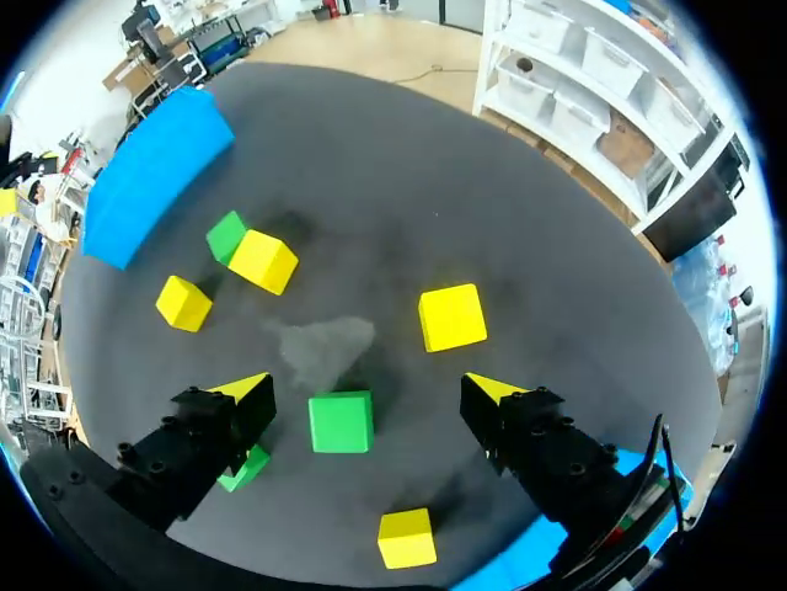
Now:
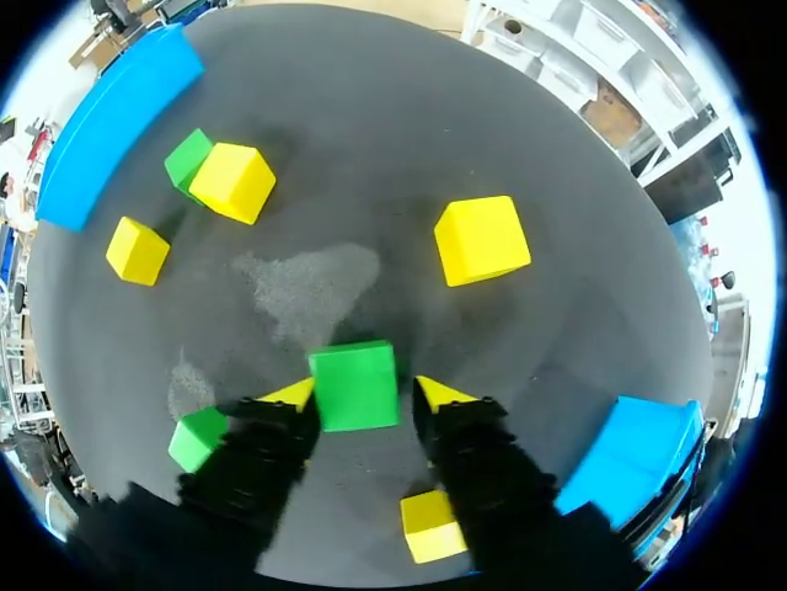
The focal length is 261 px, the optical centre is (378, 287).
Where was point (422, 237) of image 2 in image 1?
[409, 311]
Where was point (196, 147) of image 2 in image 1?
[232, 228]
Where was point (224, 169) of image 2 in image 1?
[256, 253]
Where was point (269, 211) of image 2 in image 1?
[293, 285]
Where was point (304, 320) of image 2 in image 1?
[316, 372]
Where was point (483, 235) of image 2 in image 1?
[446, 318]
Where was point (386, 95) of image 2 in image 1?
[388, 180]
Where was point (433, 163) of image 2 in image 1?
[422, 247]
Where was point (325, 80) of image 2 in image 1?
[337, 163]
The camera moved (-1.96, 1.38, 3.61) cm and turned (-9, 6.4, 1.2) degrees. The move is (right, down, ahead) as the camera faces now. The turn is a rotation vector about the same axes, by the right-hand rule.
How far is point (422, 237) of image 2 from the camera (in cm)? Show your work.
Same point in image 1: (409, 311)
Lens distortion: small
Corrected for the turn = (409, 311) rotated by (9, -6.4, -1.2) degrees = (380, 270)
Parallax in x = 380 - 422 = -42 px
Pixels from centre = 380 - 378 = 2 px
Depth = (focal length * move right - pixels from centre * move ahead) / parallax = (261 * (-1.96) - 2 * 3.61) / (-42) = (-511.56 - 7.22) / (-42) = -518.78 / (-42) = 12.4 cm
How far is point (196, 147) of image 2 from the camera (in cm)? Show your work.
Same point in image 1: (232, 228)
Lens distortion: too large to triangulate
Depth by eye ~ 10.0 cm
